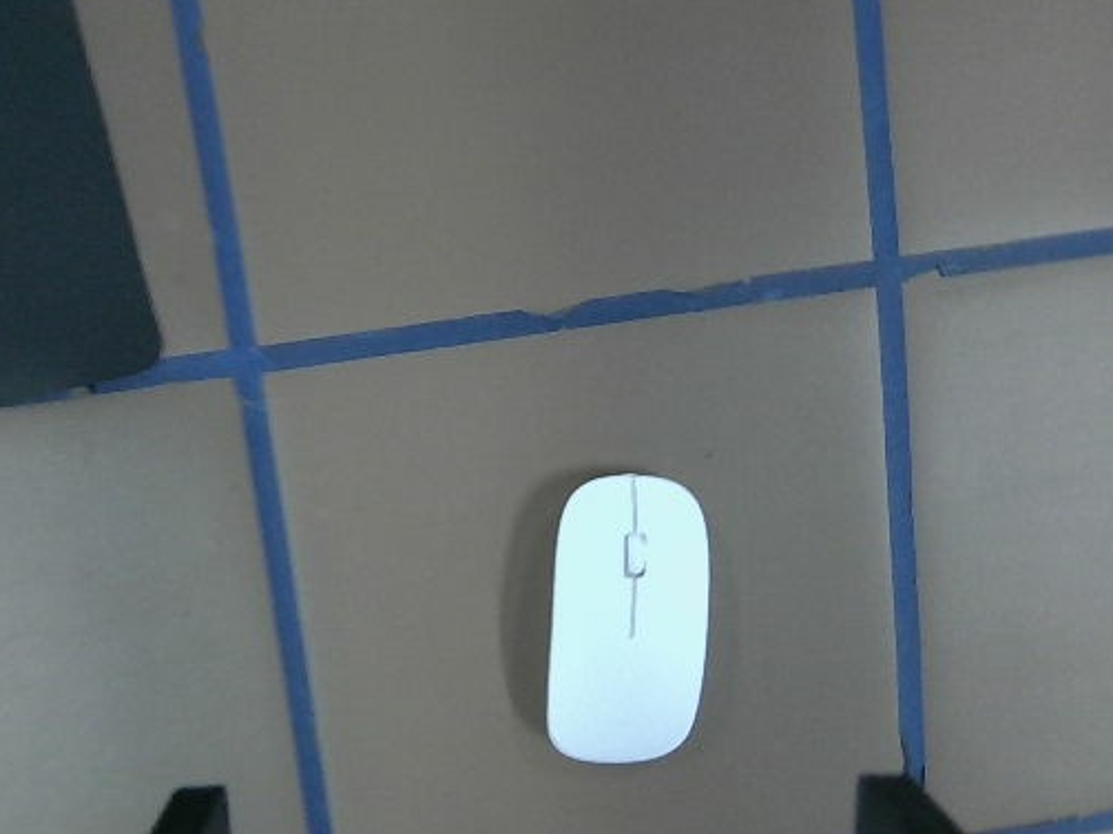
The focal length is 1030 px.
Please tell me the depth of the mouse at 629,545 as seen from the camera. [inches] Its depth is about 14.8 in.
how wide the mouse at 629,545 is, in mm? Probably around 58 mm.
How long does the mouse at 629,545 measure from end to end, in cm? It measures roughly 11.4 cm.
